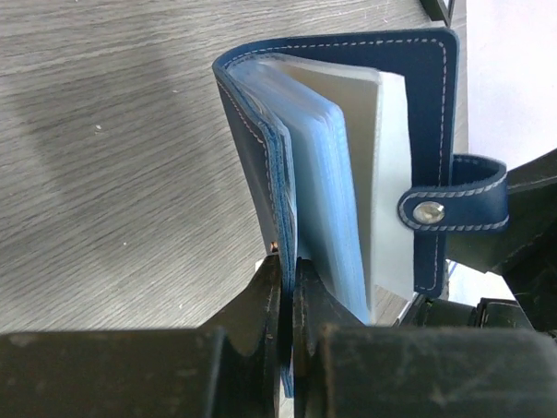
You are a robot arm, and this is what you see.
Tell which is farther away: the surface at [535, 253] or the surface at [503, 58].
It would be the surface at [503, 58].

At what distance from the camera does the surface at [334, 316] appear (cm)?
Roughly 8.7 centimetres from the viewpoint.

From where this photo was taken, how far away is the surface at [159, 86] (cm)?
19.3 centimetres, roughly.

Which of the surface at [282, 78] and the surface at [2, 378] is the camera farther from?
The surface at [282, 78], it's more distant.

